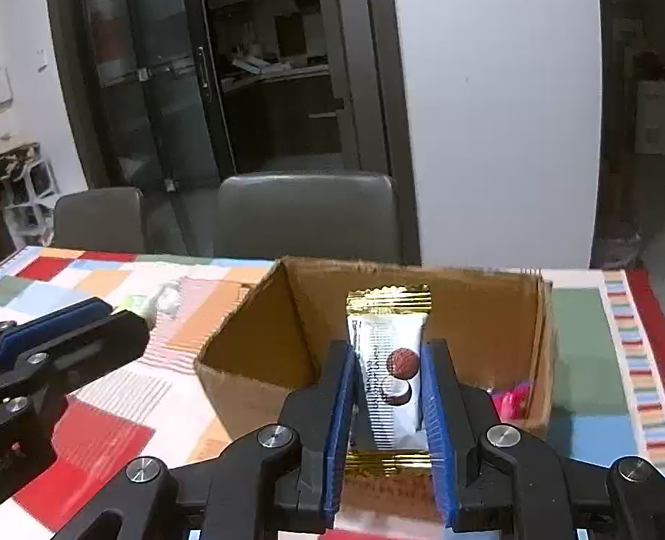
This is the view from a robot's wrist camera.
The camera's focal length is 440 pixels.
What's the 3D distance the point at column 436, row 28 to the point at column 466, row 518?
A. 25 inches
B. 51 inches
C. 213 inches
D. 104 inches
B
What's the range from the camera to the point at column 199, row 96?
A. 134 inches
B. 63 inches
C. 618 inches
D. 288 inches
B
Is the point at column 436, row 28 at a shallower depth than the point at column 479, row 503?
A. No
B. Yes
A
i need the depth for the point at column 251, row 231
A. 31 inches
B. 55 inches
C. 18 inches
A
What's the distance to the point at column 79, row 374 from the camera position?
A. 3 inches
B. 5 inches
B
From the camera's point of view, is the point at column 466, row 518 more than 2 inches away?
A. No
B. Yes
B
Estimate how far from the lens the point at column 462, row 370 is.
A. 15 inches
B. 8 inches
A
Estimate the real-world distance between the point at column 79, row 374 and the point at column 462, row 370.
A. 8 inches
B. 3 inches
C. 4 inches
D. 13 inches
D
